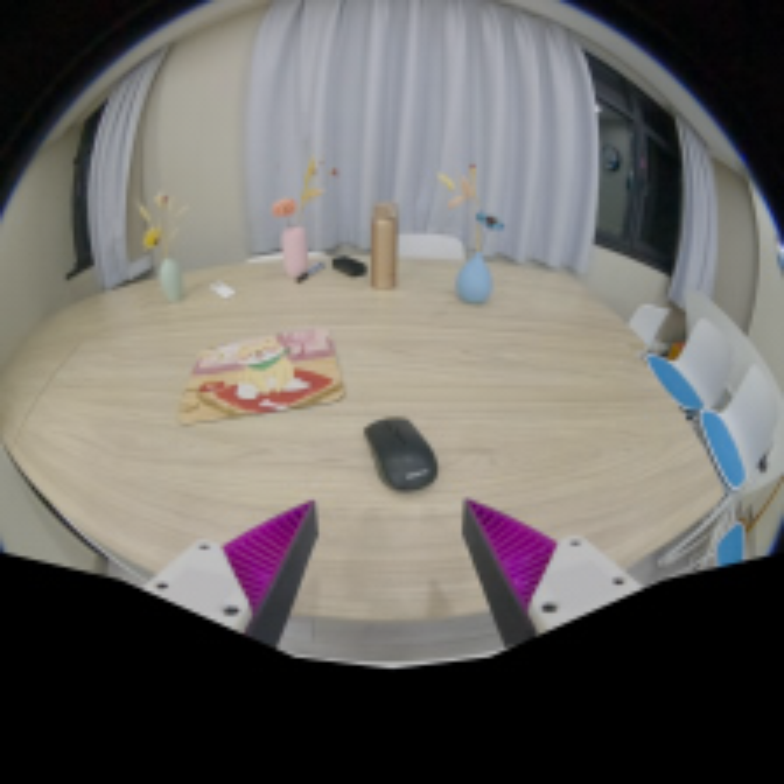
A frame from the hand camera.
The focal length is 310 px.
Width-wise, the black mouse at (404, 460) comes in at 55mm.
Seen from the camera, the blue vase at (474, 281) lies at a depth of 641mm.
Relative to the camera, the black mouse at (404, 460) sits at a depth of 309mm.
